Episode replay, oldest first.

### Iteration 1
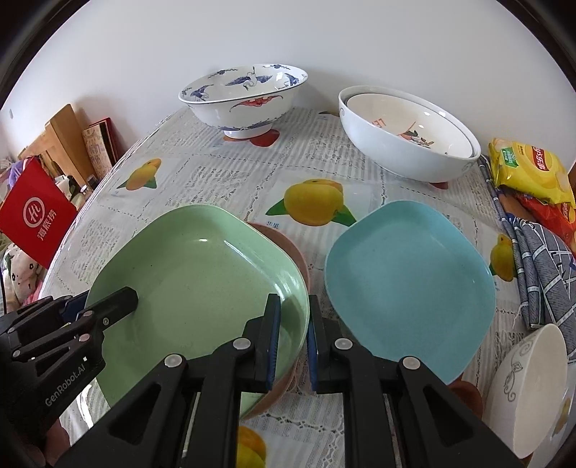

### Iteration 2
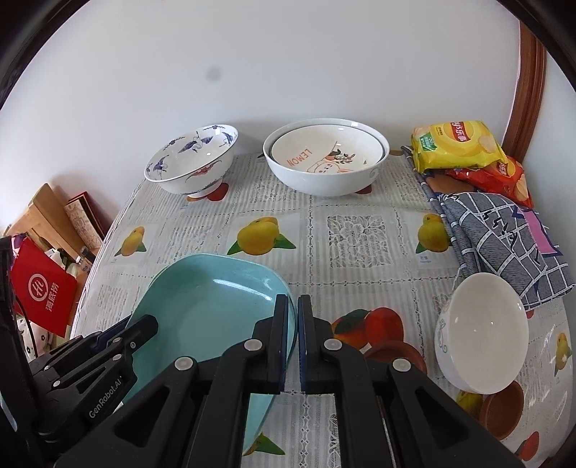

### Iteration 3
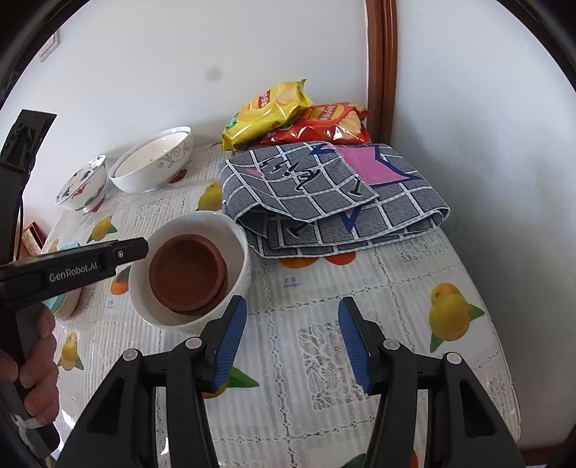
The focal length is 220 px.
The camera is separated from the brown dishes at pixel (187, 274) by 0.182 m.
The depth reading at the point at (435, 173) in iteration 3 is 0.371 m.
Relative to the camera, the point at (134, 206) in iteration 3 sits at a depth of 0.323 m.
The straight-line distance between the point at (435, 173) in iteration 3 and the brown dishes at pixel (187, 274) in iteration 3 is 0.466 m.
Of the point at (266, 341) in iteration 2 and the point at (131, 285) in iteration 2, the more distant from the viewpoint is the point at (131, 285) in iteration 2.
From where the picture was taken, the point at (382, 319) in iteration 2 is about 0.215 m away.
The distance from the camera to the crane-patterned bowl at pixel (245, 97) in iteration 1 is 0.192 m.
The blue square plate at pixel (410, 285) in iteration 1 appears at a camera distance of 0.166 m.
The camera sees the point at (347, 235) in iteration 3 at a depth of 0.231 m.
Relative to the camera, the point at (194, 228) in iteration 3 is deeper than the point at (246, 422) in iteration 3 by 0.077 m.
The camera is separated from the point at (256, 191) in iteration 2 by 0.360 m.
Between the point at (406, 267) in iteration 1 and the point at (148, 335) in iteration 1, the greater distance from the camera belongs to the point at (406, 267) in iteration 1.
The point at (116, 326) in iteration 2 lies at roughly 0.132 m from the camera.
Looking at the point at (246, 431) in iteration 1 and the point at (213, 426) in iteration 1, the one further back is the point at (246, 431) in iteration 1.
